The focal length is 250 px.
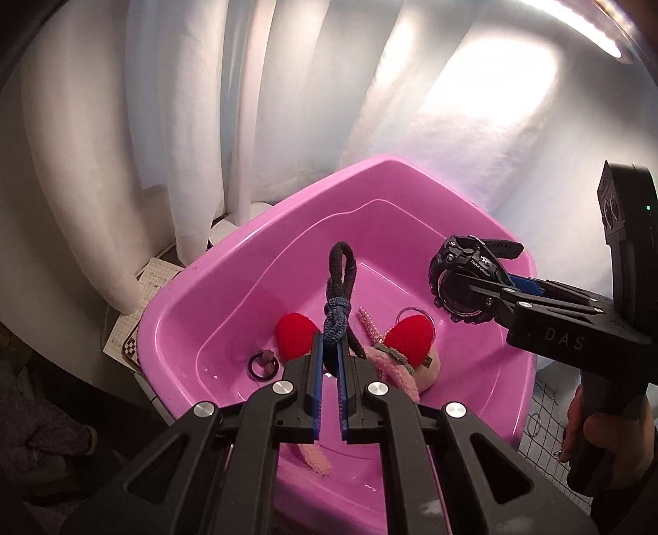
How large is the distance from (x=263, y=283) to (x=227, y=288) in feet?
0.164

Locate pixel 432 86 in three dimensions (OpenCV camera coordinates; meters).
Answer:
(0.125, -0.228, 0.223)

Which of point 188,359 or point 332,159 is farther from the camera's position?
point 332,159

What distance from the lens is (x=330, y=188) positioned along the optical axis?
22.7 centimetres

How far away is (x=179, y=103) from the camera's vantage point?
0.165 m

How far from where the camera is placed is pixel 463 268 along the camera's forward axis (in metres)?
0.143

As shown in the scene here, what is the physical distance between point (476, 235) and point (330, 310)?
0.267 m

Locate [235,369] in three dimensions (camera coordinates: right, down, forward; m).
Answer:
(-0.106, 0.105, 0.256)

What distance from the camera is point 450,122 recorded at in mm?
235

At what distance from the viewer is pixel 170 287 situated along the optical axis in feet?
0.427

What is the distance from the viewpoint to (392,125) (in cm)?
30.9

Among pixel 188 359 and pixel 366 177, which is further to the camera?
pixel 366 177

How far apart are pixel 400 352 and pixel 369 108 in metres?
0.309

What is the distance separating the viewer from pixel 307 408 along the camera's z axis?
0.072 meters

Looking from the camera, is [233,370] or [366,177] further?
[366,177]

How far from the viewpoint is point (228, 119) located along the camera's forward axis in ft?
0.845

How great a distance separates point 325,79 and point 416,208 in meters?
0.238
